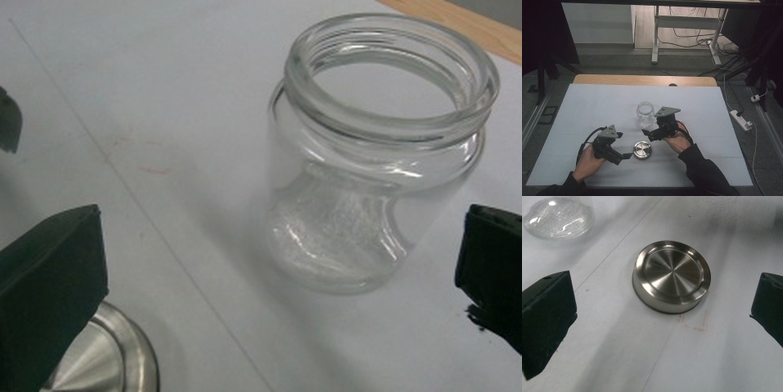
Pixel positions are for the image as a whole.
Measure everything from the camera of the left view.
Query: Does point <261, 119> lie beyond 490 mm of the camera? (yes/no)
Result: no
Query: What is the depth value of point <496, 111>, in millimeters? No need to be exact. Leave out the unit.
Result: 254
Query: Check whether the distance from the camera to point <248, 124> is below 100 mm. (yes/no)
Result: no
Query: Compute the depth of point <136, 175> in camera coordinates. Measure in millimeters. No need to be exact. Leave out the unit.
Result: 212
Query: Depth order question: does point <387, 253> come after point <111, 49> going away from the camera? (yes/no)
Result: no
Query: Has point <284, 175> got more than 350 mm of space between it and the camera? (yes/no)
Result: no
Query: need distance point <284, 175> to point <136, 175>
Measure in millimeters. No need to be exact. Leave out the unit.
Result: 90
